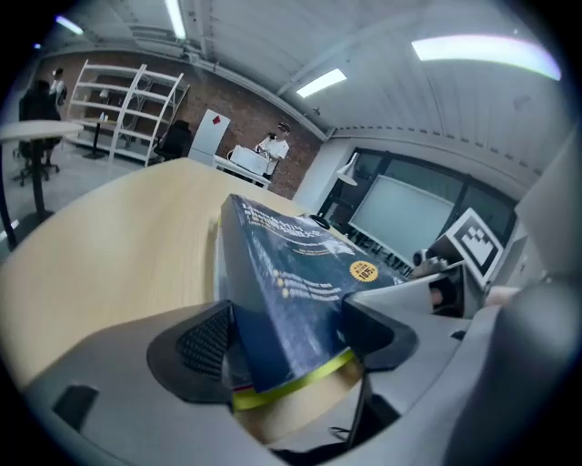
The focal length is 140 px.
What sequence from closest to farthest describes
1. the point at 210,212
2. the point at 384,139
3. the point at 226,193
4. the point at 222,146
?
the point at 210,212, the point at 226,193, the point at 384,139, the point at 222,146

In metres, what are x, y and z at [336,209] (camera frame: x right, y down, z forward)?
(1.173, -0.617, 3.402)

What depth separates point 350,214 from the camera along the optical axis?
2.902m

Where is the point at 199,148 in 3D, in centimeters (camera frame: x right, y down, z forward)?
(-186.4, -175.2, 226.7)

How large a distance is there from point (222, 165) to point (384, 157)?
3.078m

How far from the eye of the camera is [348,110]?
7.173 feet

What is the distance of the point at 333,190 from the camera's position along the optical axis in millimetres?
3408

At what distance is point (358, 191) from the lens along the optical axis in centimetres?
290.0

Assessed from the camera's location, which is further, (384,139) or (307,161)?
(307,161)

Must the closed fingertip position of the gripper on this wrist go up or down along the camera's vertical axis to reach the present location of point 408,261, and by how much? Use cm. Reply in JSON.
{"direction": "down", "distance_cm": 40.5}

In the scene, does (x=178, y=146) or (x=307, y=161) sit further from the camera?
(x=307, y=161)

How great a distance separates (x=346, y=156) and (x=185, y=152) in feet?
12.617

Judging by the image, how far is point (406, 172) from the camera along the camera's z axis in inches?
83.03

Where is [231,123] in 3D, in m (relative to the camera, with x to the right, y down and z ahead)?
(-1.427, -2.686, 2.662)

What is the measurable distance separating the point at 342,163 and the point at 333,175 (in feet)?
1.309

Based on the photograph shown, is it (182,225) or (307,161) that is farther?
(307,161)

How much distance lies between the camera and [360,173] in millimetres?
2886

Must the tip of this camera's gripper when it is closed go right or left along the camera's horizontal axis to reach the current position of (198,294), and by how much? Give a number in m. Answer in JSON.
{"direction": "left", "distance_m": 0.100}

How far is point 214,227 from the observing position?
0.769 feet

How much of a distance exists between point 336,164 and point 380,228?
6.317 ft

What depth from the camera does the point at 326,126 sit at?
3343mm

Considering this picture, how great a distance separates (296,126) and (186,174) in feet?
13.026

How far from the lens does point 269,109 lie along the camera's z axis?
277.3 centimetres

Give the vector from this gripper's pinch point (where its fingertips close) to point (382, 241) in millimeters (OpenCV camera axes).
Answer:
(1696, 92, 2160)

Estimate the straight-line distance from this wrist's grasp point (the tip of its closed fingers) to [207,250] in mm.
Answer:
144

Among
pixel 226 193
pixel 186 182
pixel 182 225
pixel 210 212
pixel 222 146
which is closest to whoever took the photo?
pixel 182 225

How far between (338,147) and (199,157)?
3.333m
